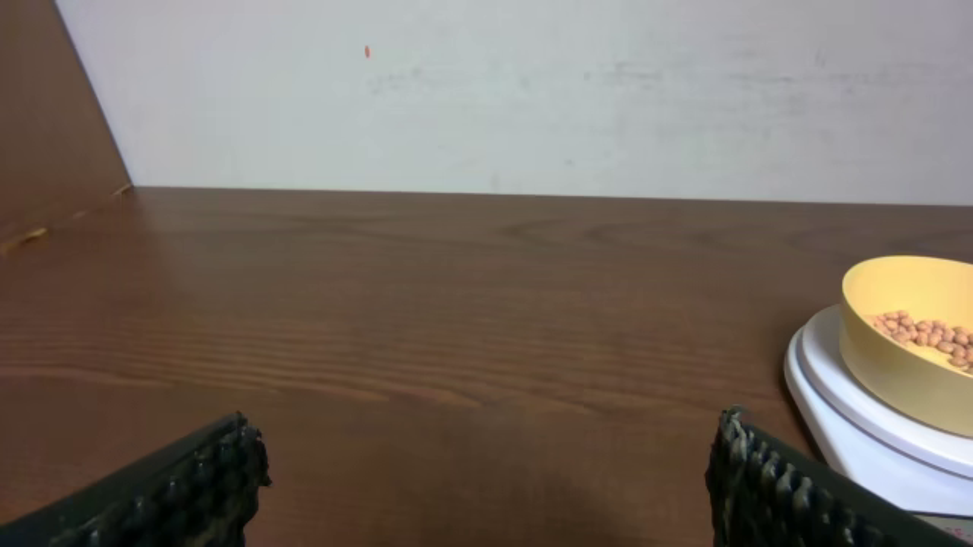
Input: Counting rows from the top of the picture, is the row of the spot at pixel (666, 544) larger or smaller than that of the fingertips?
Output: larger
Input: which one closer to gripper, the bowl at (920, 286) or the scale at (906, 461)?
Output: scale
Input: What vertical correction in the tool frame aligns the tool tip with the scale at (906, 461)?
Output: down: 0.125 m
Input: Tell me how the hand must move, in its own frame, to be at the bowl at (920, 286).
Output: right: 0.270 m; down: 0.070 m; forward: 0.203 m
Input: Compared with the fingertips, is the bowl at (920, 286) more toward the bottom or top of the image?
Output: top
